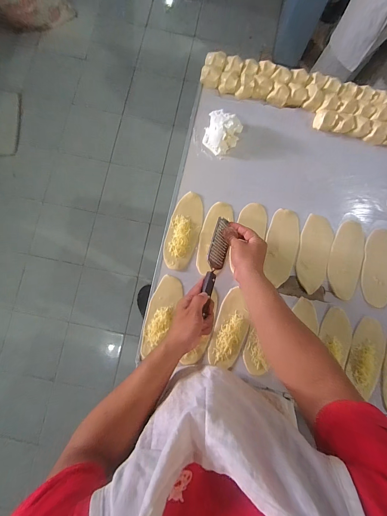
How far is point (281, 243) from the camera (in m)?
0.593
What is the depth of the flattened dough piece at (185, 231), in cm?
60.0
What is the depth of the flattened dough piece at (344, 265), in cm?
59.7
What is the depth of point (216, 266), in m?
0.511
